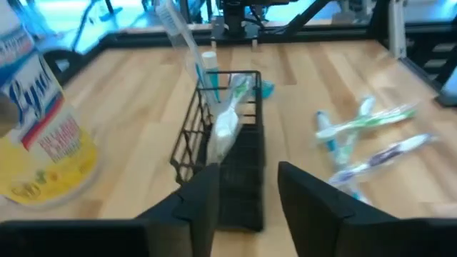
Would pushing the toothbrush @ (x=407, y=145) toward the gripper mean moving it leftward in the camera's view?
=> yes
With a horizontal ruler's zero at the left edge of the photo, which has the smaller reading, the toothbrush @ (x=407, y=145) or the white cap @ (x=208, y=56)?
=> the white cap
